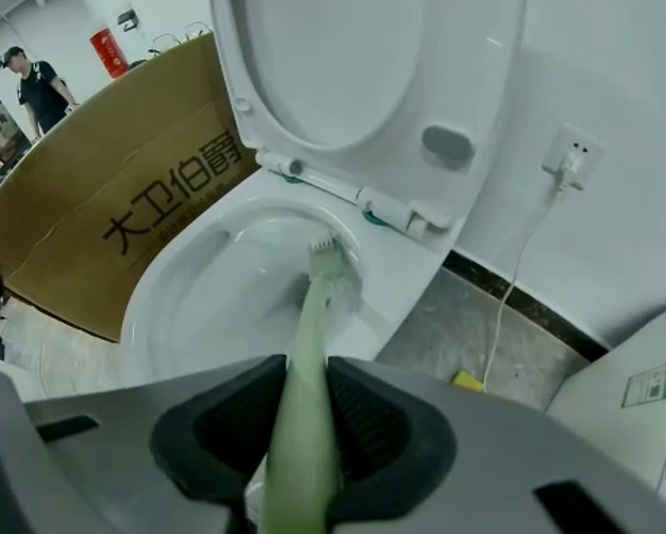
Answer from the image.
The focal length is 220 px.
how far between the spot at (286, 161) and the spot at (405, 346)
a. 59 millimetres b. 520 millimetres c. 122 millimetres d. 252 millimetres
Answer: b
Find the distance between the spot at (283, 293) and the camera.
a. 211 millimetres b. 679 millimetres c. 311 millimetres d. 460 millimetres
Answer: d
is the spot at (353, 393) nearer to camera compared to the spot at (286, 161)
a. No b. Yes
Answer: b
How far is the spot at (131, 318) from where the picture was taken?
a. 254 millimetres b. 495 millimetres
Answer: a
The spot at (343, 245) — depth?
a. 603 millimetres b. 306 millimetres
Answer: b
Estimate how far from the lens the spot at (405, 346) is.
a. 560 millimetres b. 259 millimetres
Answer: a
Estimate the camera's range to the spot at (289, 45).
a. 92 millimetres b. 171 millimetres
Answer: b
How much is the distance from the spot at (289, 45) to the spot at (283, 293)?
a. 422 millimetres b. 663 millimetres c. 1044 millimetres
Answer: a
